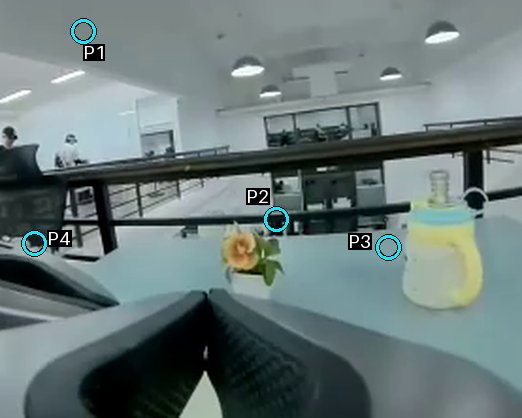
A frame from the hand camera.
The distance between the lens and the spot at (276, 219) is 1.008 m.
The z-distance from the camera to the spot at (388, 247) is 0.710 m.
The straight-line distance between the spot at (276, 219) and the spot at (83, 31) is 3.258 m.
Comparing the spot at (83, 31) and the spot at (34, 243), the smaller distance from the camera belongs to the spot at (34, 243).
